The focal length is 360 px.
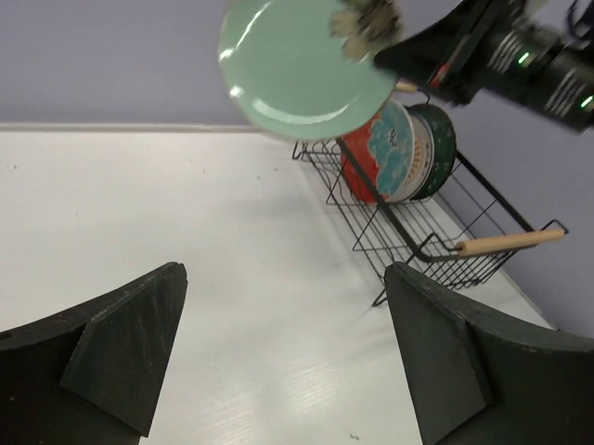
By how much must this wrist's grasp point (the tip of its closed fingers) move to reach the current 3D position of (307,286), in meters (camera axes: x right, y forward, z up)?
(0.019, 0.424, -0.076)

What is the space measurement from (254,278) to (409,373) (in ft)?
1.440

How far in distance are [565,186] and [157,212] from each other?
77.4 centimetres

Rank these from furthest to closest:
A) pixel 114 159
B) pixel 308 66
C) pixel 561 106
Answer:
pixel 114 159 → pixel 308 66 → pixel 561 106

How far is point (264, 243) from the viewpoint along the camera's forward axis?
60.1cm

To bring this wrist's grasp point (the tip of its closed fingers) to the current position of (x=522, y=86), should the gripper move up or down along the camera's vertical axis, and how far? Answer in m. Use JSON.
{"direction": "up", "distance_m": 0.131}

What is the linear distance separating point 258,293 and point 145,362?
0.424 metres

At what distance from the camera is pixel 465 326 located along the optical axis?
8.2 centimetres

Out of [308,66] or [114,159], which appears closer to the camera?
[308,66]

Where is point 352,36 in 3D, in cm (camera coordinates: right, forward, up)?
(5.5, 37.9, 20.1)

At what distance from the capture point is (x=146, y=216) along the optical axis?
1.810ft

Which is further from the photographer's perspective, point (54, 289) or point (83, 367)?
point (54, 289)

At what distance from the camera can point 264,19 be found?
375mm

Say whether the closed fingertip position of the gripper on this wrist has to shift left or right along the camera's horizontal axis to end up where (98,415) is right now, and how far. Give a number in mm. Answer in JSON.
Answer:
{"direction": "left", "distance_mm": 42}

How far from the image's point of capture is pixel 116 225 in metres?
0.521

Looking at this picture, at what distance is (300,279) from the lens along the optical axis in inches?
22.71

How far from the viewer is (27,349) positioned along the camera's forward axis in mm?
64

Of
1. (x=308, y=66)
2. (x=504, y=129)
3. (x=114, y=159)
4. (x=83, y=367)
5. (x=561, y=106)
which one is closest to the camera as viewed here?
(x=83, y=367)

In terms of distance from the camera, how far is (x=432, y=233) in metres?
0.792

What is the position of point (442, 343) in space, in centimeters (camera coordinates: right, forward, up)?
(3.7, 9.4, -3.0)

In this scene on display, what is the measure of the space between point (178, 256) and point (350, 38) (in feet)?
1.189

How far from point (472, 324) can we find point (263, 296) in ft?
1.528

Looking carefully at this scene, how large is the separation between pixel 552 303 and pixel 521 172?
11.39 inches

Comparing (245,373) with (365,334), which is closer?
(245,373)

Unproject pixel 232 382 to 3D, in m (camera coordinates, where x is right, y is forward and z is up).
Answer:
(-0.080, 0.432, -0.185)

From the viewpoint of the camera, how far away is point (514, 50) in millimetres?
286

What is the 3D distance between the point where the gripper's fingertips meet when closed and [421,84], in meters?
0.281
